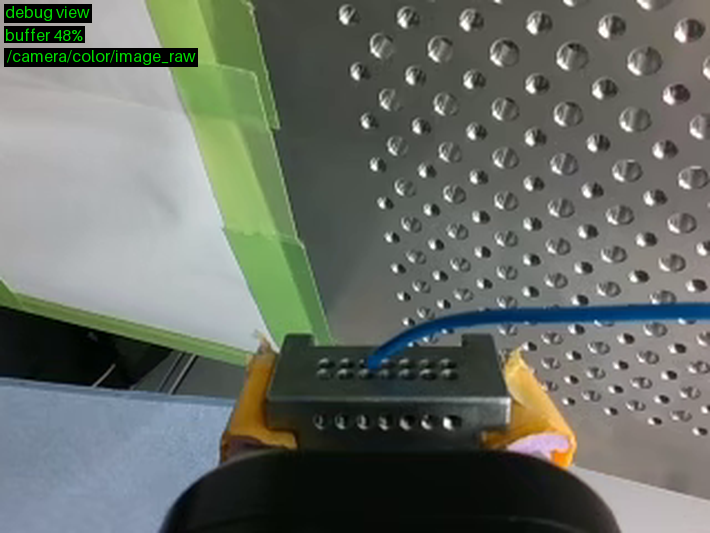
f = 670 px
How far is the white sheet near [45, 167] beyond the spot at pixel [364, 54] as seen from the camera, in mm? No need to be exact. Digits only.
139
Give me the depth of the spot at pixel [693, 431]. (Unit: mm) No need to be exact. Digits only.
313
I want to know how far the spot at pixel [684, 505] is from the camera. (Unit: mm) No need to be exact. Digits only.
372
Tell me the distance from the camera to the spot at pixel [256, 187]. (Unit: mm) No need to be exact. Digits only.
301
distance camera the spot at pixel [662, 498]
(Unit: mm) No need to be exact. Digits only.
379
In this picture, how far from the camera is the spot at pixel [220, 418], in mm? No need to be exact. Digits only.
457
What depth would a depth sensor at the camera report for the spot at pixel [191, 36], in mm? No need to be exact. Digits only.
250
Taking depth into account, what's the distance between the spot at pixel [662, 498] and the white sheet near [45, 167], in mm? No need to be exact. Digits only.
390
